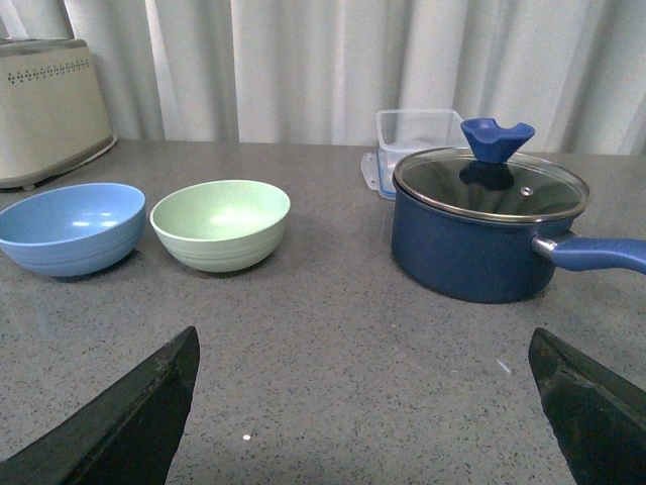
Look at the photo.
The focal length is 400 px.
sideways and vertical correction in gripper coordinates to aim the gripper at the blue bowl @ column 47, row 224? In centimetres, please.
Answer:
To line the gripper up with the blue bowl @ column 47, row 224 in its own frame, it should move 29.9 cm left and 12.0 cm down.
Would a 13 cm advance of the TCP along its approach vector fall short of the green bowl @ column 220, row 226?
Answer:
Yes.
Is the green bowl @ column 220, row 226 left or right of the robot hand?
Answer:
To line up with the green bowl @ column 220, row 226, the gripper must shift left.
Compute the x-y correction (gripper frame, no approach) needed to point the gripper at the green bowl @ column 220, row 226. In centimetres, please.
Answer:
The alignment correction needed for the green bowl @ column 220, row 226 in the gripper's own frame is 12.4 cm left and 13.6 cm down.
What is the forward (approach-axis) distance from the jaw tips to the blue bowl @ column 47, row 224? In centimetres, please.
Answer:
Along the tool axis, the blue bowl @ column 47, row 224 sits beyond the tool tip by 29.8 cm.
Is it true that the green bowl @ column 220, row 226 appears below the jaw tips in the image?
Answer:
No.
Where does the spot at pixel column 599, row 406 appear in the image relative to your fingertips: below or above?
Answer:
The spot at pixel column 599, row 406 appears below the fingertips in the image.
